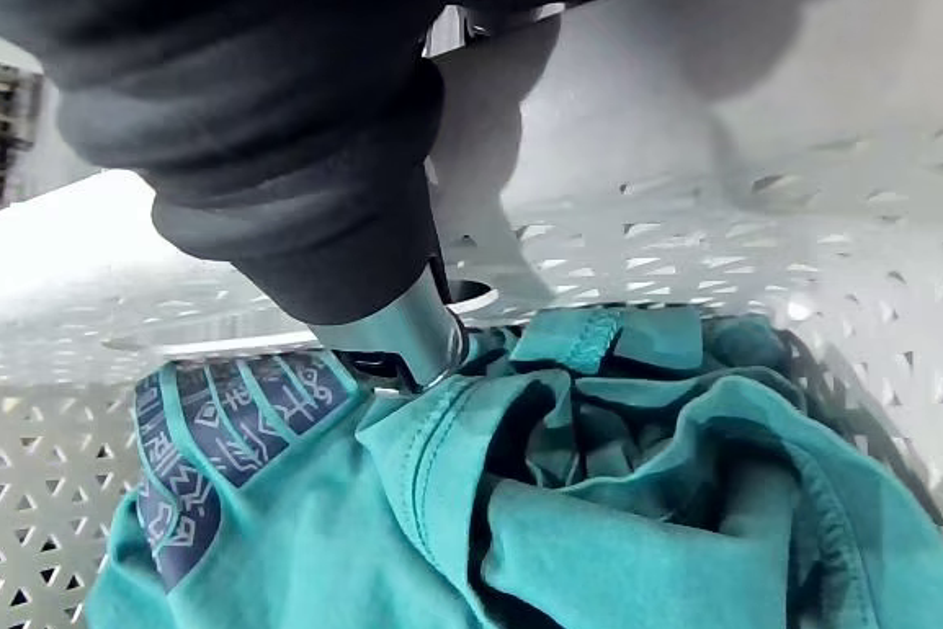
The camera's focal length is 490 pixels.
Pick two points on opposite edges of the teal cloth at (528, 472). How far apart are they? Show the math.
Physical span ≈ 21.2 cm
Edge pixels: (141, 472), (893, 472)
Span in the image = 893 − 141 = 752 px
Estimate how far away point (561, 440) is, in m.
0.121
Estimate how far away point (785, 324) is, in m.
0.146
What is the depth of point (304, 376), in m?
0.175
